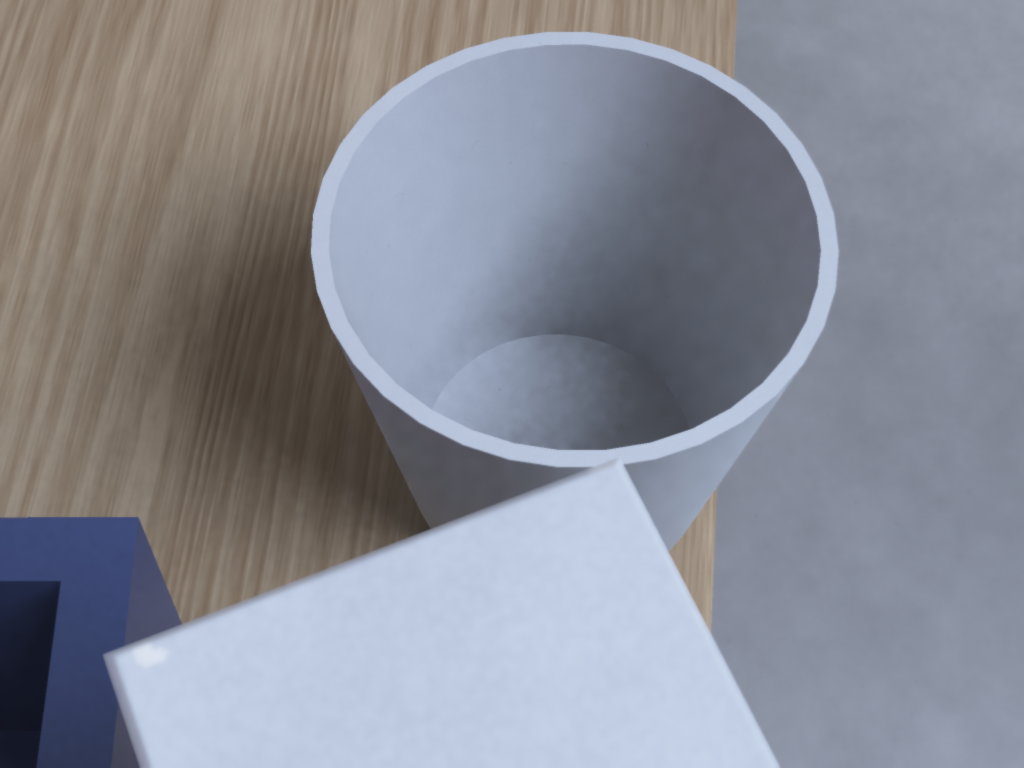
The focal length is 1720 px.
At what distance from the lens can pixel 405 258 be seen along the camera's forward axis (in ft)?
1.082

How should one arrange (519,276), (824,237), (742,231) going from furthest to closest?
1. (519,276)
2. (742,231)
3. (824,237)

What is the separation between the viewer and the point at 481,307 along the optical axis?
1.180ft

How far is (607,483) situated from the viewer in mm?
140

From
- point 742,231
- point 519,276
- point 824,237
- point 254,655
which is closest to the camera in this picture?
point 254,655

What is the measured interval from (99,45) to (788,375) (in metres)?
0.217

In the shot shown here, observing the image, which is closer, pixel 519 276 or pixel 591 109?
pixel 591 109

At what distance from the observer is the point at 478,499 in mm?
297

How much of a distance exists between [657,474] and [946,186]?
1148 mm

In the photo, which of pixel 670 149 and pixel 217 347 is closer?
pixel 670 149

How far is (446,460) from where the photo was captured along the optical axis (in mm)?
284

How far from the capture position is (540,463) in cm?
26.9

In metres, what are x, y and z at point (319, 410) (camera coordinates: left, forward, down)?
(0.041, 0.368, 0.006)

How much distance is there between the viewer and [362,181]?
0.305m

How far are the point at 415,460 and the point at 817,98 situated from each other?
1.169m

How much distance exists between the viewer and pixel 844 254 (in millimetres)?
1334

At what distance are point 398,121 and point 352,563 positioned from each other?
0.182 m

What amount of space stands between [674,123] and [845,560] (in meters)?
0.925

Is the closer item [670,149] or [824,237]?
[824,237]

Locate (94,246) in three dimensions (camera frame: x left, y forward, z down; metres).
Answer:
(0.094, 0.388, -0.031)

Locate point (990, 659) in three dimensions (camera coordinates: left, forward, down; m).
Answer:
(-0.325, 1.170, 0.187)

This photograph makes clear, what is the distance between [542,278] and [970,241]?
3.433ft

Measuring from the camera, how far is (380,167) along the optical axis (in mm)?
309
